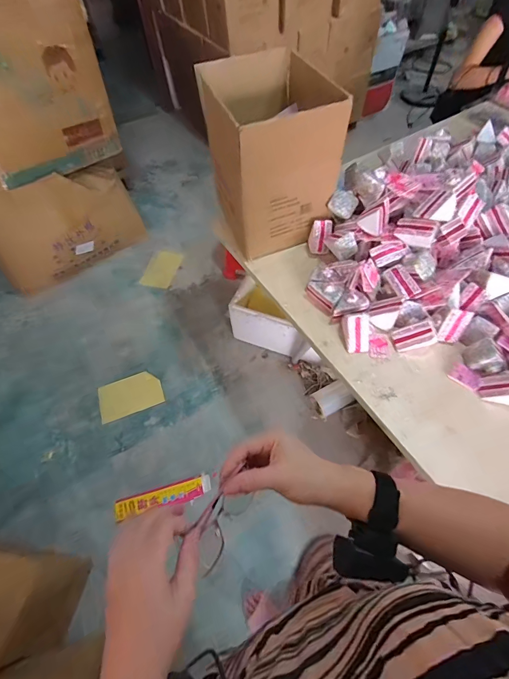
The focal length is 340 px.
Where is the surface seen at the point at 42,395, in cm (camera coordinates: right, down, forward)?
(-97.8, 25.7, 154.7)

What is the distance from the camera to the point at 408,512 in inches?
14.14

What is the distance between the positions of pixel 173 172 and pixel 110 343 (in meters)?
1.370

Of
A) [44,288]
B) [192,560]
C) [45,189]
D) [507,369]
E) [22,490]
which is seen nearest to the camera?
[192,560]

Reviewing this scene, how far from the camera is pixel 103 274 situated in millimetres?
1823

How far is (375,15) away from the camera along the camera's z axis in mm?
1868

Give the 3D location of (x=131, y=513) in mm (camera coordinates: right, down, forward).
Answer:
(-456, 645, 1241)

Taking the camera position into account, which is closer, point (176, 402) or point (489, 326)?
point (489, 326)

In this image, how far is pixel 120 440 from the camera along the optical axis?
1413mm

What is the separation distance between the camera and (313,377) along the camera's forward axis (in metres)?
1.449

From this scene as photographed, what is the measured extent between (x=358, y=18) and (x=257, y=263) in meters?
1.931

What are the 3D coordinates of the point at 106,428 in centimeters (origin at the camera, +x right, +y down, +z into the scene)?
(-63.8, 38.2, 144.4)

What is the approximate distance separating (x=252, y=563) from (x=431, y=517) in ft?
3.417

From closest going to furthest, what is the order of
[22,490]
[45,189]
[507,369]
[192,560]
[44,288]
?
1. [192,560]
2. [507,369]
3. [22,490]
4. [45,189]
5. [44,288]

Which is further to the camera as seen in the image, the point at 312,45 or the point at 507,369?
the point at 312,45

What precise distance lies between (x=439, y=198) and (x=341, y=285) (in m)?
0.279

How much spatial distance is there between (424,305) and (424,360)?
0.414ft

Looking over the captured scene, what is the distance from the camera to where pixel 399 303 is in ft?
2.467

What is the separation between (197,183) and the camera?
2199 mm

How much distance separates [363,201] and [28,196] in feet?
4.823

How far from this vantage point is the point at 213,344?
5.337 ft

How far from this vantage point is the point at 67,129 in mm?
1439

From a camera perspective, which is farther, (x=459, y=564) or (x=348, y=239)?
(x=348, y=239)
